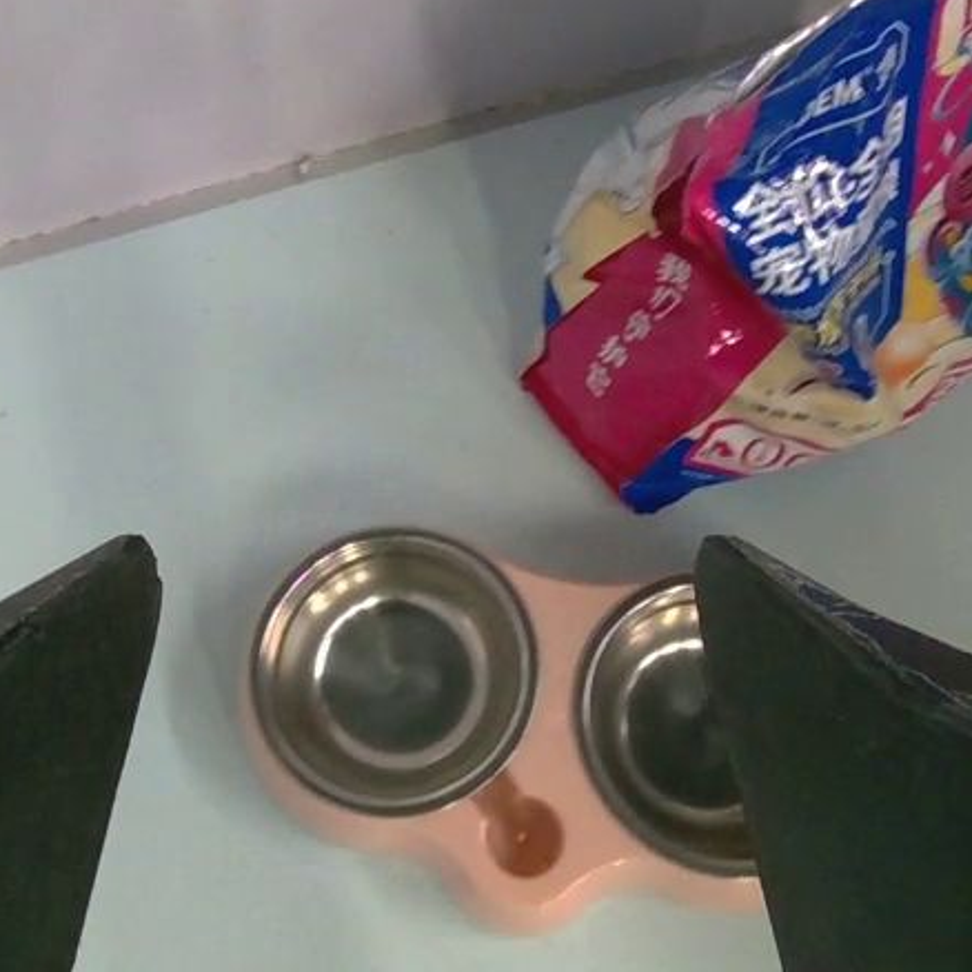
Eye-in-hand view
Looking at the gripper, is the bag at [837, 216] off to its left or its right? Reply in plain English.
It's right for the bag.
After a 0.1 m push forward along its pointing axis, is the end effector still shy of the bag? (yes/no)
Yes.
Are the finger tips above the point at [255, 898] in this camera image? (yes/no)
Yes.
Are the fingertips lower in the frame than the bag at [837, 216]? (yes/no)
Yes.
